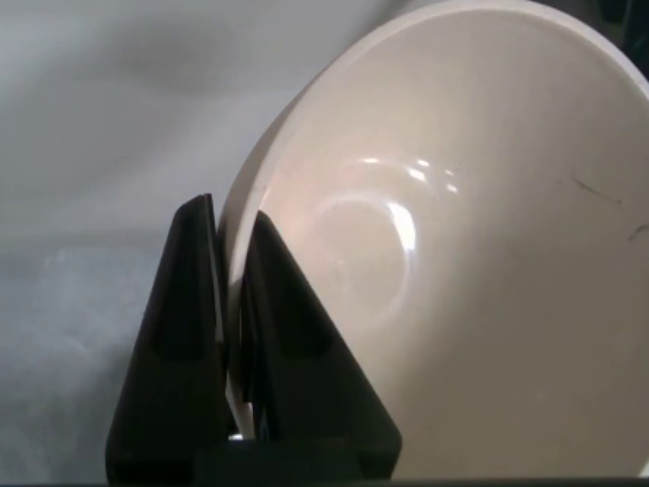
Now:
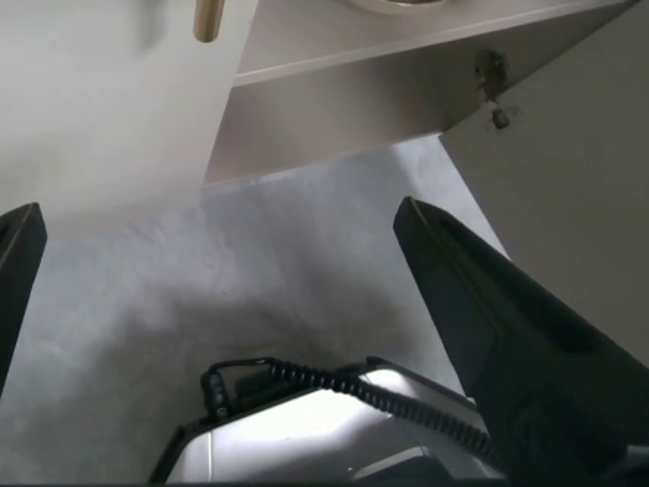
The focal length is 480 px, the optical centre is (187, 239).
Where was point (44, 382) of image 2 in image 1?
[63, 375]
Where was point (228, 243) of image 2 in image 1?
hidden
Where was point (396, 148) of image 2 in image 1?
hidden
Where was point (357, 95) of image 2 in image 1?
hidden
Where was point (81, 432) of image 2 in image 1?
[88, 427]
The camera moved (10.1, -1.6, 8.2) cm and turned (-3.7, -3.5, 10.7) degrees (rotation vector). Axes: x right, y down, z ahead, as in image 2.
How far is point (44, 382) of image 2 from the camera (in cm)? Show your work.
In image 1: (63, 375)
Lens distortion: small
Without the rotation = (63, 375) rotated by (3.7, 3.5, -10.7) degrees = (119, 358)
Parallax in x = 119 − 44 = 75 px
Pixels from centre = 119 − 187 = -68 px
Depth = (focal length × move right − pixels from centre × move ahead) / parallax = (480 × 10.1 − (-68) × 8.2) / 75 = (4848 − (-557.6)) / 75 = 5405.6 / 75 = 72.1 cm
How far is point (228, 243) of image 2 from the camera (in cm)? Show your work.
In image 1: hidden, so can't triangulate
Estimated depth ≈ 78.2 cm
